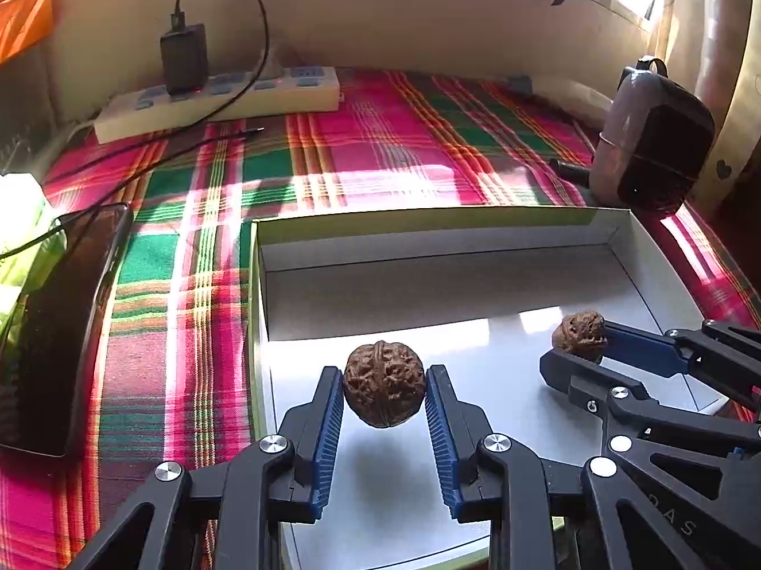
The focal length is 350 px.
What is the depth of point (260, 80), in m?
0.288
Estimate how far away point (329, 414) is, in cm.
9.3
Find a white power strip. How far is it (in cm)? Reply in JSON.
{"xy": [302, 89], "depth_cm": 28.1}
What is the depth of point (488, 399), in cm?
14.5
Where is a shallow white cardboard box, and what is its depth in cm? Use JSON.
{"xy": [474, 288], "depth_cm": 18.3}
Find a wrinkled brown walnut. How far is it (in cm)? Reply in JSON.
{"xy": [384, 376], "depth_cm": 11.2}
